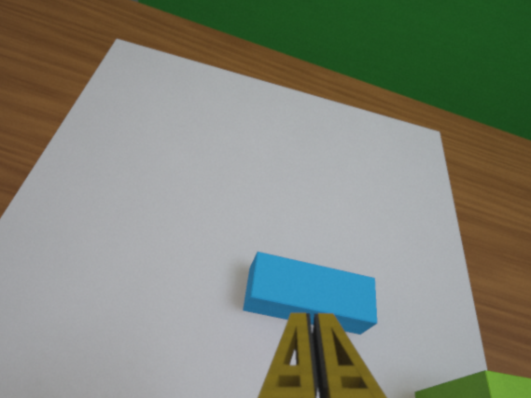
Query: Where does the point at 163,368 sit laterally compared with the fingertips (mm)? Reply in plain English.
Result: The left/right displacement of the point at 163,368 relative to the tool tip is 63 millimetres left.
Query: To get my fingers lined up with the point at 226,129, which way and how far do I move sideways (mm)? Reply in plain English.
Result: The TCP must translate sideways to align with the point at 226,129, by 45 millimetres left.
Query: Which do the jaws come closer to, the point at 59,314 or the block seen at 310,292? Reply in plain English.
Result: Between the block seen at 310,292 and the point at 59,314, the end-of-arm tool is nearest to the block seen at 310,292.
